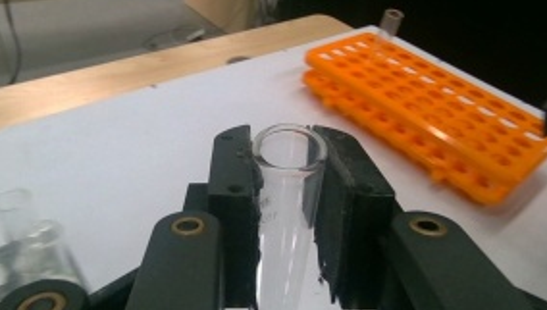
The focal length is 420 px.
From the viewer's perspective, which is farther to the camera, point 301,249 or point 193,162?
point 193,162

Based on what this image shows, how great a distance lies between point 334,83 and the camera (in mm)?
475

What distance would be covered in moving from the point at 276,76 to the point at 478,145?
23.6 cm

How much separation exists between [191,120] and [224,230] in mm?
345

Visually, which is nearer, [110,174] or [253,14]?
[110,174]

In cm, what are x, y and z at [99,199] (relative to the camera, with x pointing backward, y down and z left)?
(-31.9, 3.5, 13.8)

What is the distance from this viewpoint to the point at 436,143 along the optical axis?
0.388 m

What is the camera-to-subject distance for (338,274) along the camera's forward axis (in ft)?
0.289

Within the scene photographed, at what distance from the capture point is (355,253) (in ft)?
0.277

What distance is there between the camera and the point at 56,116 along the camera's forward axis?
38.6 cm

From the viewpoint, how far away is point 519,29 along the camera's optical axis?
1.008 metres

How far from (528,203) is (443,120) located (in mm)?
111

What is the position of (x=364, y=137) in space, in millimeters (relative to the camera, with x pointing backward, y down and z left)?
(-443, -18, -93)

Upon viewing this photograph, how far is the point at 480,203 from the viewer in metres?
0.395

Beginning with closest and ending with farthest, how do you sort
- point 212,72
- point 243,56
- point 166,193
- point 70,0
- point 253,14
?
point 166,193 → point 212,72 → point 243,56 → point 253,14 → point 70,0

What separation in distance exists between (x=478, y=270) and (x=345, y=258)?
0.085 ft

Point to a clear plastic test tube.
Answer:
(287,214)

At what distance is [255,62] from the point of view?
1.740 ft
